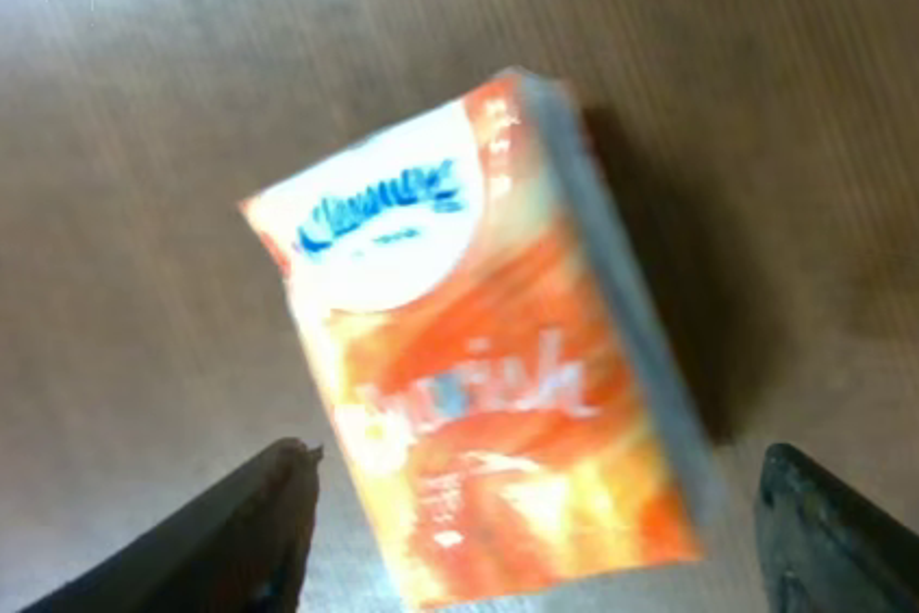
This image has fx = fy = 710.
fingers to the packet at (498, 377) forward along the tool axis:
1.0 centimetres.
